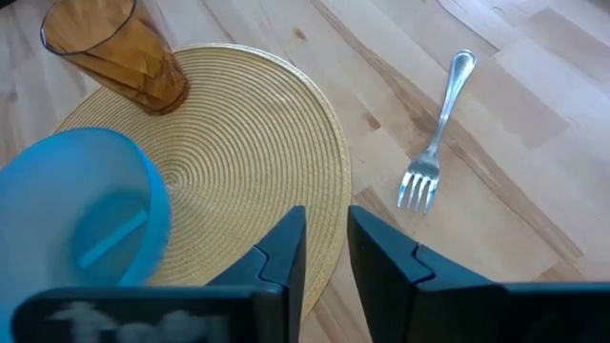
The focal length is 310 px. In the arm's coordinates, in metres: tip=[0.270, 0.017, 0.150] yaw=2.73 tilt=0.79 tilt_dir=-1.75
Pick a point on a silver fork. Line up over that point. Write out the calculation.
Silver fork: at (420, 176)
Spot straight below the gripper: (361, 268)
Offset right in the image ≈ 0.056 m
Offset up in the image ≈ 0.076 m
Image right, in the arm's axes = (cos(yaw), sin(yaw)) = (cos(2.73), sin(2.73)) = (-0.916, 0.400)
Image up, in the arm's axes = (-sin(yaw), cos(yaw)) = (-0.400, -0.916)
Move = offset right · image right + offset up · image up = 0.056 · (-0.916, 0.400) + 0.076 · (-0.400, -0.916) = (-0.082, -0.047) m
Goal = tip + move = (0.270, 0.017) + (-0.082, -0.047) = (0.188, -0.030) m
Length of the move = √((-0.082)² + (-0.047)²) = 0.095 m
Lined up before moving (within 0.02 m)? 0.095 ≥ 0.02, so no
